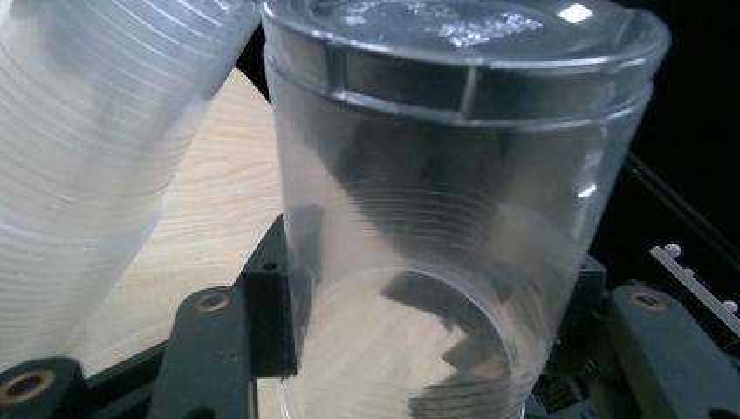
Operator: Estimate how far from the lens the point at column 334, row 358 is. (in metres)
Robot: 0.073 metres
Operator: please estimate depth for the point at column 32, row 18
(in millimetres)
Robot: 93 millimetres
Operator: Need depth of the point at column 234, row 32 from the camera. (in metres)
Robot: 0.116 metres
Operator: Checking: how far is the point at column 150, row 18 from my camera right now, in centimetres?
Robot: 10.0 centimetres
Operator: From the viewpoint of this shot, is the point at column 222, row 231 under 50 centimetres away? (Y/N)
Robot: Y
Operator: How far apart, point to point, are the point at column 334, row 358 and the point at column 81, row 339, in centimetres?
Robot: 18.4 centimetres
